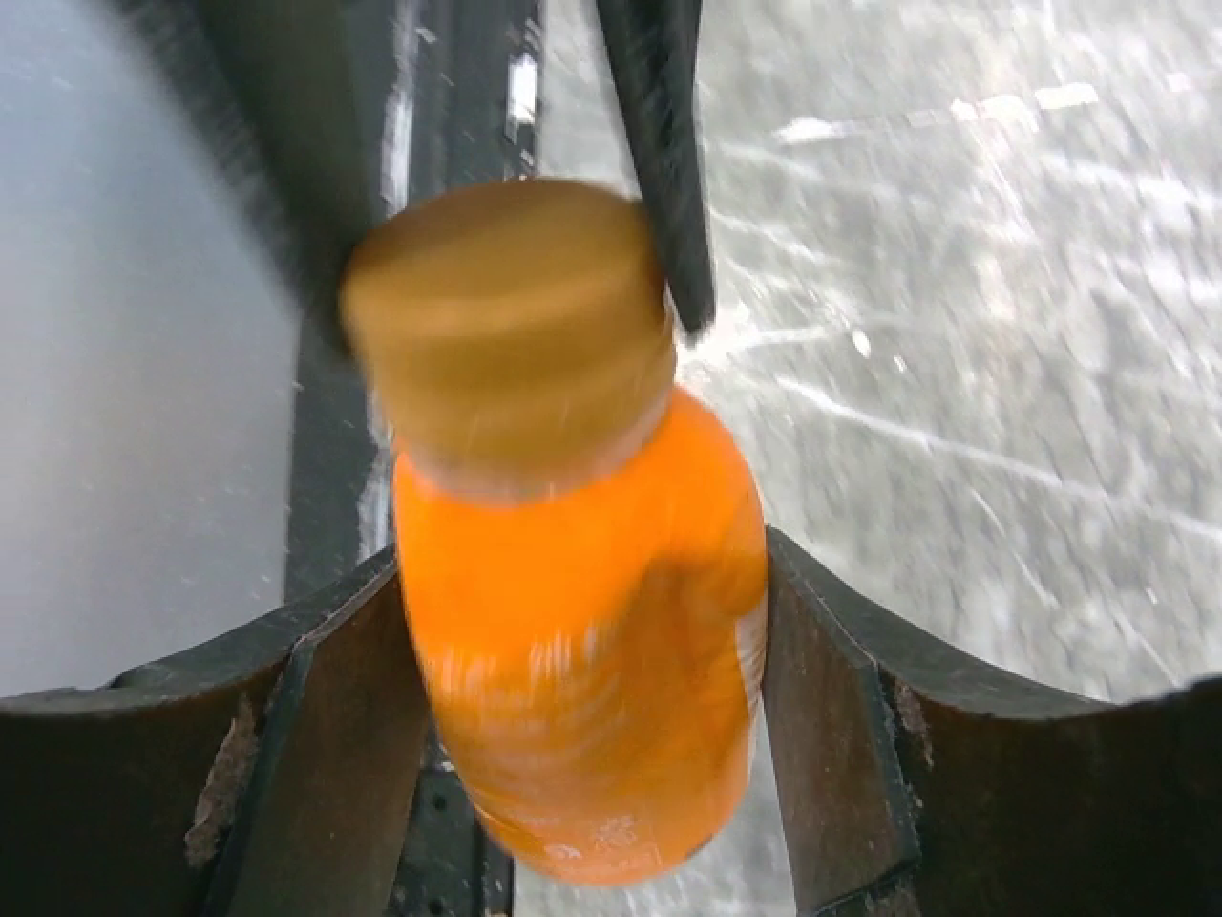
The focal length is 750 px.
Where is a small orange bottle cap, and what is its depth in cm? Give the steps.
Pixel: (506, 316)
Endpoints: (368, 378), (664, 280)
Size in pixels = sqrt((664 - 368)^2 + (378 - 280)^2) = 312 px
Physical size ≈ 3.6 cm
Depth = focal length * physical size / size in pixels = 750 * 3.6 / 312 = 8.7 cm
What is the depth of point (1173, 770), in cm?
3.9
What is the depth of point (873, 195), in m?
0.28
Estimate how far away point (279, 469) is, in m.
0.35
